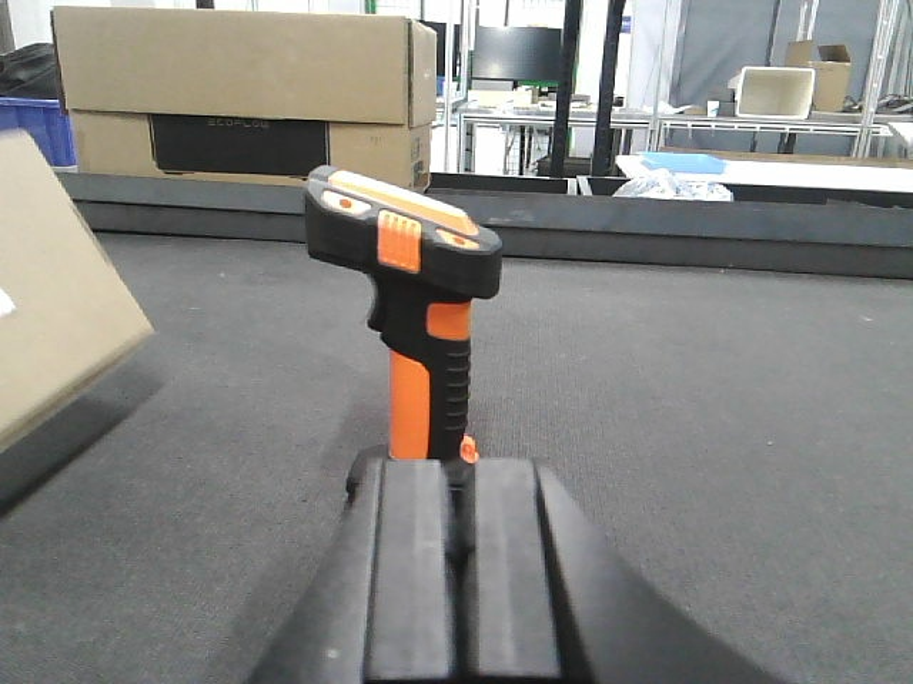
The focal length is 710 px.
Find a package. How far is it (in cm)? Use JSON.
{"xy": [254, 96], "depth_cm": 94.8}
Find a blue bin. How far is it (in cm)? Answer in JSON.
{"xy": [39, 117], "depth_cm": 164.8}
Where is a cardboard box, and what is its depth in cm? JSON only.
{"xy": [72, 319], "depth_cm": 43.9}
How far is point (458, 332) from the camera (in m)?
0.371
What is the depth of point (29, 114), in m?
1.644
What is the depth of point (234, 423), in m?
0.490
